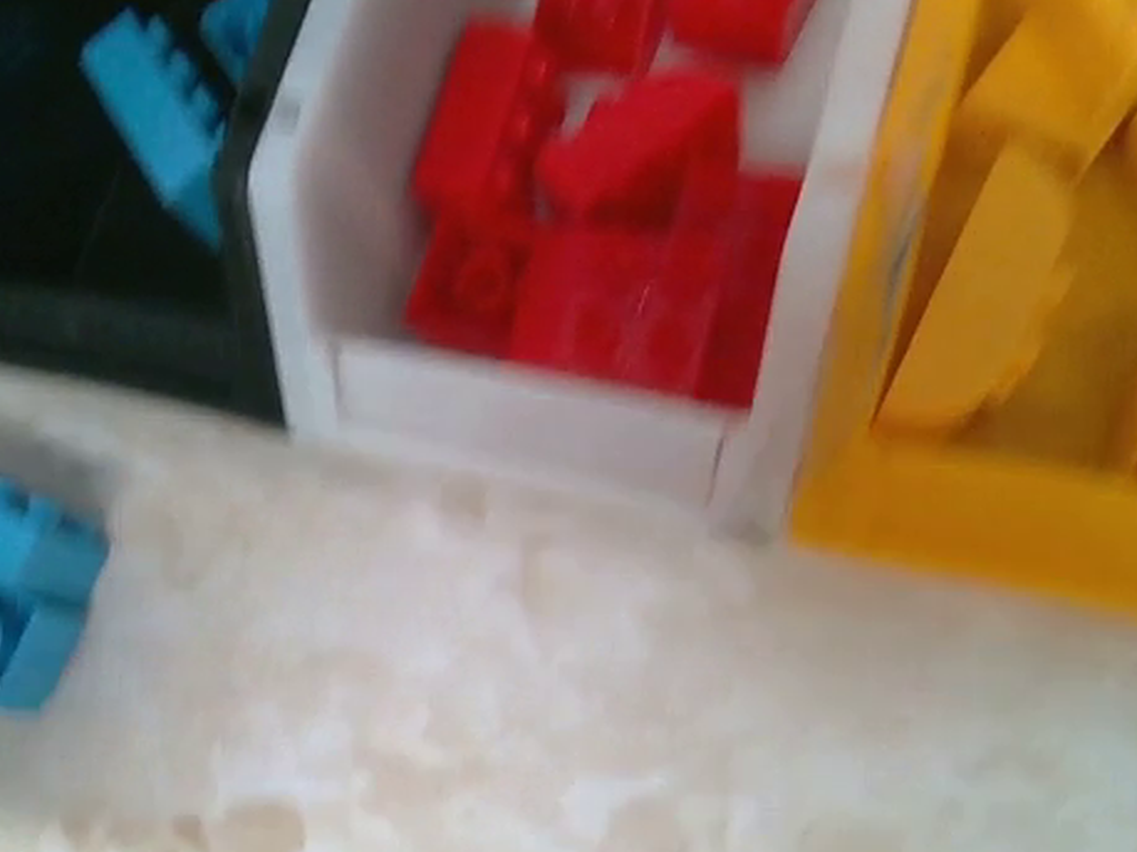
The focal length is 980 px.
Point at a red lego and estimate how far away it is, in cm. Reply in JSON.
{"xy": [739, 11], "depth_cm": 24.5}
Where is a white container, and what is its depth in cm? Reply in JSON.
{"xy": [343, 234], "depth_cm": 22.4}
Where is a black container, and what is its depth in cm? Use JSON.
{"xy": [45, 258], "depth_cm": 30.0}
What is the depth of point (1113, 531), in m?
0.18
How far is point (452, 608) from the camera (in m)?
0.26
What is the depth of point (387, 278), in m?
0.25
